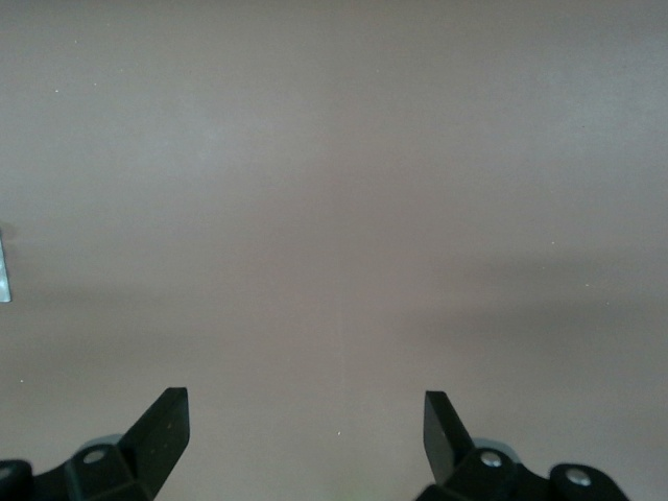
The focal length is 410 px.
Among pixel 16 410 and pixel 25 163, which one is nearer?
pixel 25 163

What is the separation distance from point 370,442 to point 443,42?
586mm

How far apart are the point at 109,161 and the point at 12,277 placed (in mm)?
245

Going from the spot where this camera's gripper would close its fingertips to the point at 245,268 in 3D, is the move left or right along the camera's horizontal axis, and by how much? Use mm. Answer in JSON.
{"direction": "left", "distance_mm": 122}

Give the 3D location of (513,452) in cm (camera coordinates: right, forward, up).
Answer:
(27.1, 61.5, -30.8)

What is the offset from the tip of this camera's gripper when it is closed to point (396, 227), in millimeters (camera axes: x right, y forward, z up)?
(94, 405, 95)

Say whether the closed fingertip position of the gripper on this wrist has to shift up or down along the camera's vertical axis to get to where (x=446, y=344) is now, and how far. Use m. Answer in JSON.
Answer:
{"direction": "down", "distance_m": 0.077}

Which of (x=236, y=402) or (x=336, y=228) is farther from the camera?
(x=236, y=402)

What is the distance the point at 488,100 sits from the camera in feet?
1.748

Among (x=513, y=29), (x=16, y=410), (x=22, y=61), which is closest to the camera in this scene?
(x=513, y=29)

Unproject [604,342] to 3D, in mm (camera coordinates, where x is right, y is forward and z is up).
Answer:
(387, 578, -131)

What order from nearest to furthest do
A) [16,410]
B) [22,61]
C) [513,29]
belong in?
[513,29]
[22,61]
[16,410]

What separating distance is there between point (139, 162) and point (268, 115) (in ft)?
0.653

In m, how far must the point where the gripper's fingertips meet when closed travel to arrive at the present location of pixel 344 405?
0.488

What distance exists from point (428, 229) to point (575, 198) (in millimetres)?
203

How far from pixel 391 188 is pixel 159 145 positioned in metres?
0.333

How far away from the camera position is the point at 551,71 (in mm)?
522

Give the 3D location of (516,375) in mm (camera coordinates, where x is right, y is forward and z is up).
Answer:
(266, 594, -182)

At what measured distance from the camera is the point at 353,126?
549 millimetres

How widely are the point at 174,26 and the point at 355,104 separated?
266 mm

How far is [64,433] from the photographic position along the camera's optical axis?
2.155ft

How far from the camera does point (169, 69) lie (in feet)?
1.802

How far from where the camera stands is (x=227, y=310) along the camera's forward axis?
1.982 feet

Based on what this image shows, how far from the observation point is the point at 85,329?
0.623 m

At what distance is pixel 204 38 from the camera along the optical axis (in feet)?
1.772

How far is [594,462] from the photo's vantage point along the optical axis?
610 millimetres

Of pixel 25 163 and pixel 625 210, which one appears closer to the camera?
pixel 625 210
